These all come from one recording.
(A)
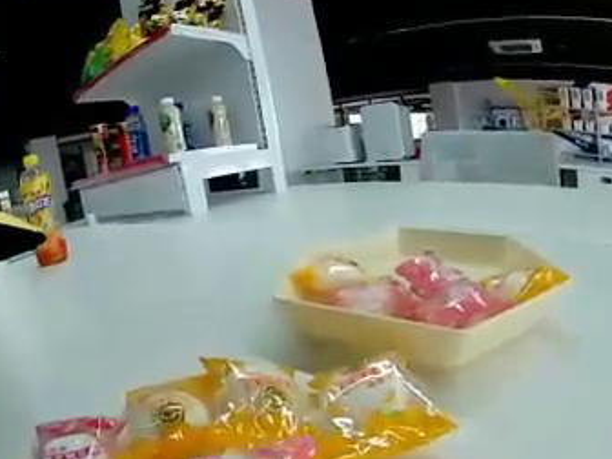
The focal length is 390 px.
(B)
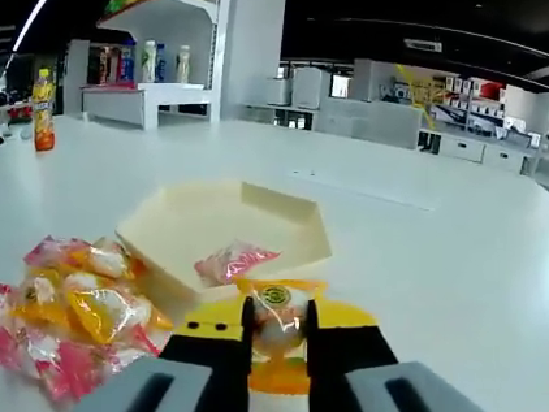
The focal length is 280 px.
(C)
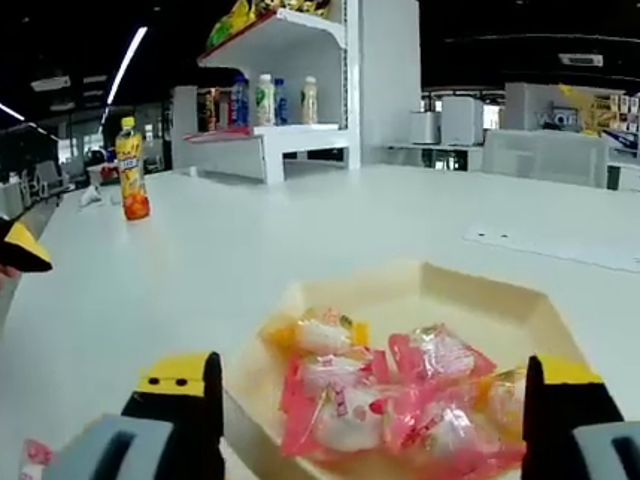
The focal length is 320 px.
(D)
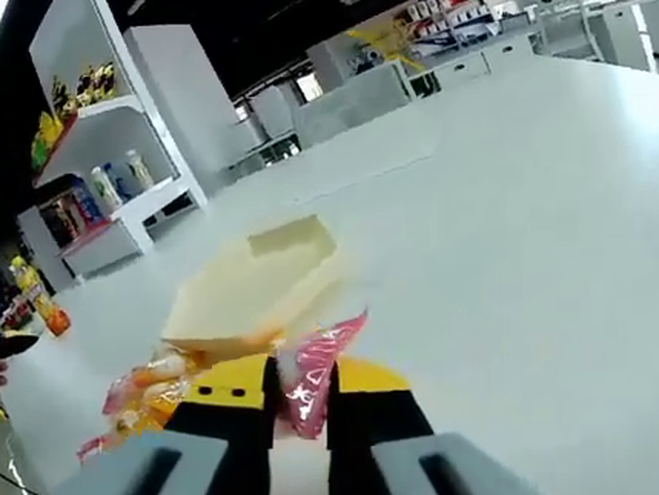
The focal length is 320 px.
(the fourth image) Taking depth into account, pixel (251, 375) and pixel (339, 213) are 37 centimetres apart.
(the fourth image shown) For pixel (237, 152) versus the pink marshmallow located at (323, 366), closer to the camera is the pink marshmallow located at (323, 366).
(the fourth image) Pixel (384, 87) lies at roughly 103 centimetres from the camera.
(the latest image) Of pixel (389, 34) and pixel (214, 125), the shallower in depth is pixel (214, 125).
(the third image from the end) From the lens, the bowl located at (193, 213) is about 33 centimetres away.
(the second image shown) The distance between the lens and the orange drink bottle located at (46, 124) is 52 centimetres.
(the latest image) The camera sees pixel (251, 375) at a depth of 9 centimetres.
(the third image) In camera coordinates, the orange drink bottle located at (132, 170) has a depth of 58 centimetres.
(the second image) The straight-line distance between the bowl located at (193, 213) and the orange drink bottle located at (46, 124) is 58 centimetres.
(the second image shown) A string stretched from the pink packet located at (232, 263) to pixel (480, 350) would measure 21 centimetres.
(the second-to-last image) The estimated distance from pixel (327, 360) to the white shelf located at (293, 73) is 119 centimetres.
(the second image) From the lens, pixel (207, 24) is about 97 centimetres away.
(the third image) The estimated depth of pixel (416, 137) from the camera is 247 centimetres.
